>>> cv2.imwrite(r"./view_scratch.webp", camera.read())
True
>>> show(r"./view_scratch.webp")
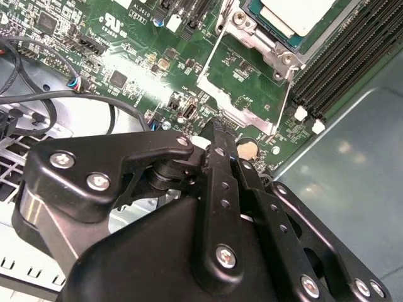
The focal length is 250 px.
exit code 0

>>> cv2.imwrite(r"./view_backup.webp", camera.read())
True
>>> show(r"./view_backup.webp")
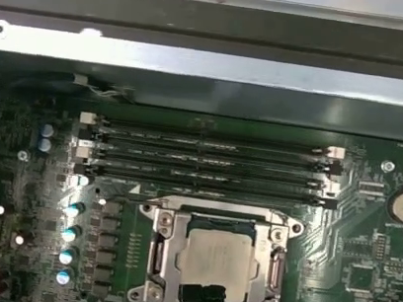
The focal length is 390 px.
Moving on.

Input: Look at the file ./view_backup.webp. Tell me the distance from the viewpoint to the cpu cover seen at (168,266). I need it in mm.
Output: 238 mm
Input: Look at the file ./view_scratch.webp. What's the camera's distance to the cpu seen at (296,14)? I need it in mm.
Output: 163 mm
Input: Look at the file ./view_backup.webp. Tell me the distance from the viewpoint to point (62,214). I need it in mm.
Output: 241 mm
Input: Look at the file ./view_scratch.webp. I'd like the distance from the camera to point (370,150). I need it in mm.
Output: 168 mm
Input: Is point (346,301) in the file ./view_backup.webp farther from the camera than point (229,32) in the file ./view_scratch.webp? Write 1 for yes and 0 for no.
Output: 1
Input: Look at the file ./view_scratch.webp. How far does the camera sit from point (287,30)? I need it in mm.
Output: 170 mm
